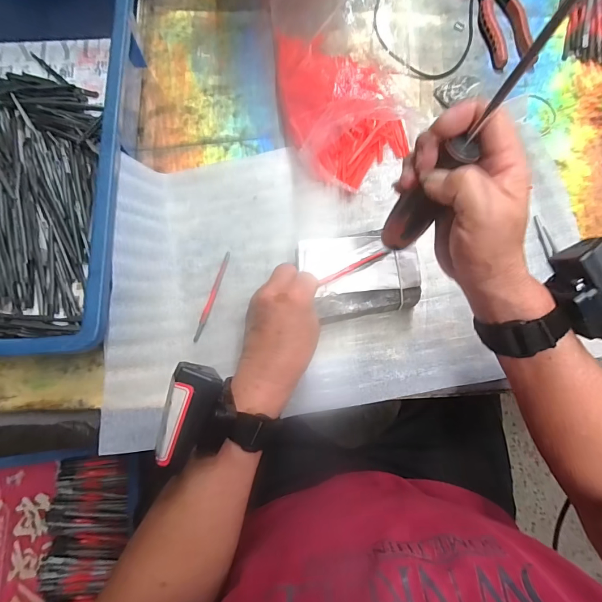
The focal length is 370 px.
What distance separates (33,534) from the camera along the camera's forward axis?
570 millimetres

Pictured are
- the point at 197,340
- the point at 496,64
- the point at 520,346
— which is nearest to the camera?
the point at 520,346

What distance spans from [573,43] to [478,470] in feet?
1.859

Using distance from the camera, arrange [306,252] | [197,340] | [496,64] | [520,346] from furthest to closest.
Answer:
1. [496,64]
2. [197,340]
3. [306,252]
4. [520,346]

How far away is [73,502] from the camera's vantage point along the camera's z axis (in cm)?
52.0

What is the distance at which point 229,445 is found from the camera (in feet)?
0.889

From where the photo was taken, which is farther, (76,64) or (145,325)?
(76,64)

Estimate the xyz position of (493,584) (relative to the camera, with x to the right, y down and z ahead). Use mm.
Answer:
(109, 160, 198)

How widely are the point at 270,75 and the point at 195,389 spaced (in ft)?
1.389

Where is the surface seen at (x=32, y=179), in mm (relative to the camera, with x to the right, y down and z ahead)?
(-298, -136, 432)

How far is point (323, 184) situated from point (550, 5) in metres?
0.424

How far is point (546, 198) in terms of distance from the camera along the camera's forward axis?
40.9 cm

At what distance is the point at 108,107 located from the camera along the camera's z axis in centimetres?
38.8

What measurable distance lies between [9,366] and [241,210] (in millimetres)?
292

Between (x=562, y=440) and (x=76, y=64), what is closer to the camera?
(x=562, y=440)

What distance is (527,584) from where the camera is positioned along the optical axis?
19.4cm

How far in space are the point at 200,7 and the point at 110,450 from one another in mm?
557

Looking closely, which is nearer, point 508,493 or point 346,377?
point 346,377

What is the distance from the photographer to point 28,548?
566mm

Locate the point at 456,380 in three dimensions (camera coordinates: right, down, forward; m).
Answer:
(0.158, 0.080, 0.358)

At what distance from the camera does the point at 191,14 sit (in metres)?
0.500

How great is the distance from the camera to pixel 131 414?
0.359 meters

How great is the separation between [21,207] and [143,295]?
0.174m
